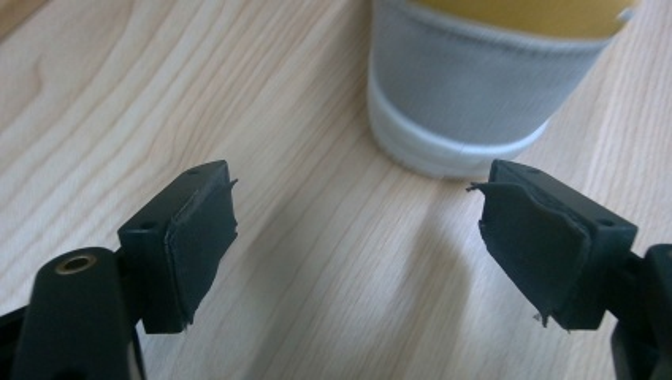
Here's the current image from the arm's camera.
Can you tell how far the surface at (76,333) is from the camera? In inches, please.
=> About 2.0 inches
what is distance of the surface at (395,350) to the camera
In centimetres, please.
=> About 10.3 centimetres
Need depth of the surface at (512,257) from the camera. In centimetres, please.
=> About 8.5 centimetres
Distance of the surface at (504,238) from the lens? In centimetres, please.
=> About 8.7 centimetres
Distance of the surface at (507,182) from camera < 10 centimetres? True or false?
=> True
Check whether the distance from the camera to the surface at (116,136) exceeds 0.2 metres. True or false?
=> False
